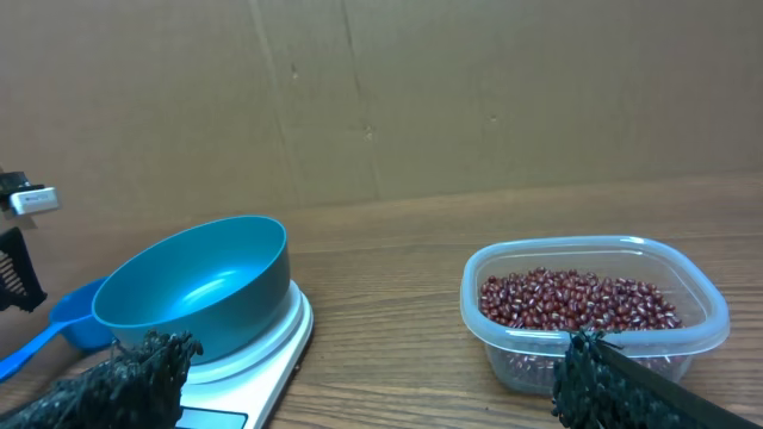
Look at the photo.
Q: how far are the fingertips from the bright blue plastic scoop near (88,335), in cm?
44.7 cm
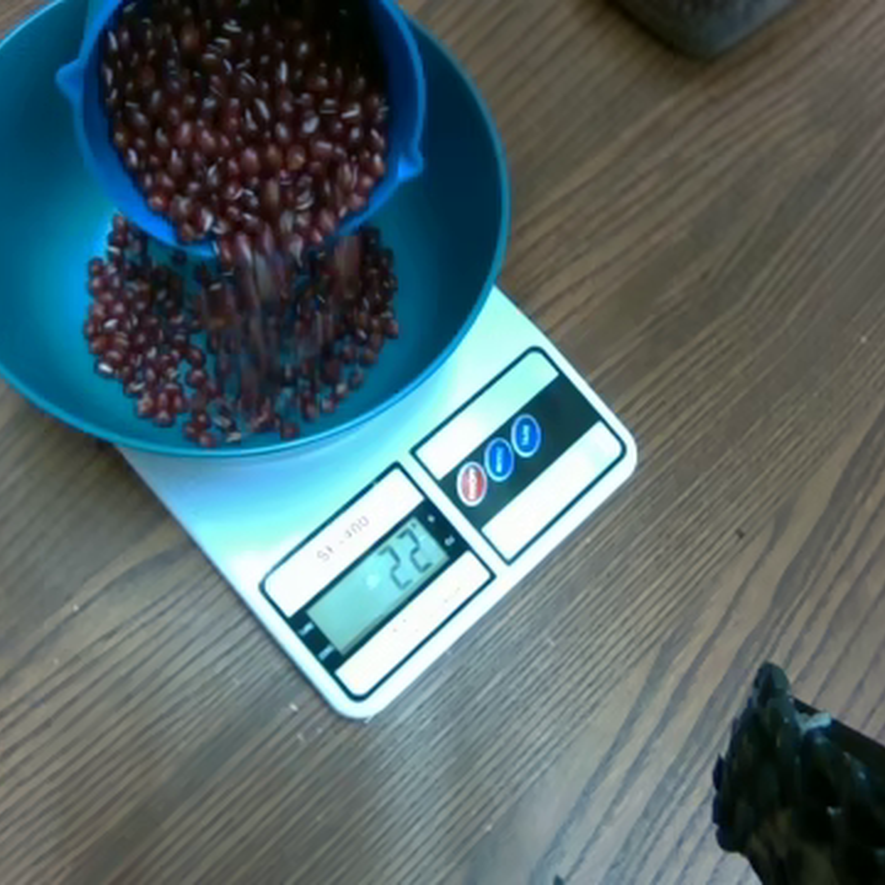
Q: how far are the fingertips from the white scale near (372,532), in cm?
19.3 cm
